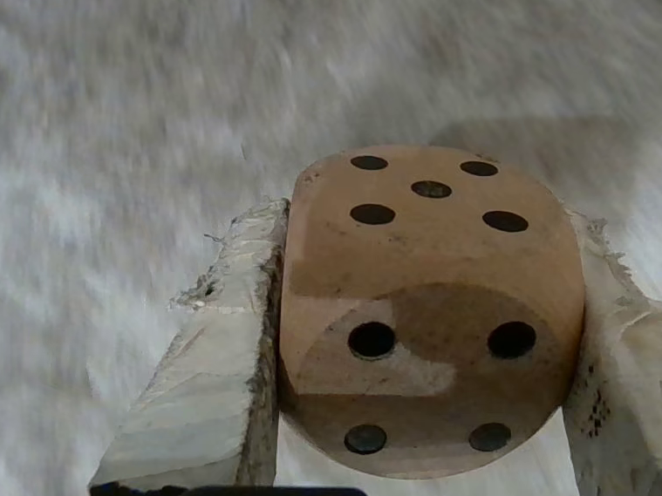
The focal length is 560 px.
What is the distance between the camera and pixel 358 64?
13.9 centimetres

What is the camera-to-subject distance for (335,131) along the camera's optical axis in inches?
5.83

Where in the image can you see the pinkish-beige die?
[429,307]

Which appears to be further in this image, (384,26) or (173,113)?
(173,113)

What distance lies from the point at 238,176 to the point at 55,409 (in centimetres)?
13.0

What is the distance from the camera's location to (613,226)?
5.67 inches

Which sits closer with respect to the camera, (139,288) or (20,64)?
(20,64)

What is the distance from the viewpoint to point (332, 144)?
0.15 m

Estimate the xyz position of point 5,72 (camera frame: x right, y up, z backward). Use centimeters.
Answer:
(-9.0, 4.8, -16.0)

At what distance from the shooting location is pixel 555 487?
0.623 ft

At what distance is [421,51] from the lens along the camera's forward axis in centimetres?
13.5

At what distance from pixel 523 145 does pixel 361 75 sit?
0.146 feet

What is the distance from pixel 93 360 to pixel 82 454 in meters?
0.05

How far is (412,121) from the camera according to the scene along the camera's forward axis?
143mm

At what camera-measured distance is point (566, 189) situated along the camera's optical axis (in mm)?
143

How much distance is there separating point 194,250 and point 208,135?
0.123 ft

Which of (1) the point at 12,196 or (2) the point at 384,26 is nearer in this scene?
(2) the point at 384,26

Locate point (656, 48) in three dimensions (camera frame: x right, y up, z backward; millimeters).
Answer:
(74, 46, -124)
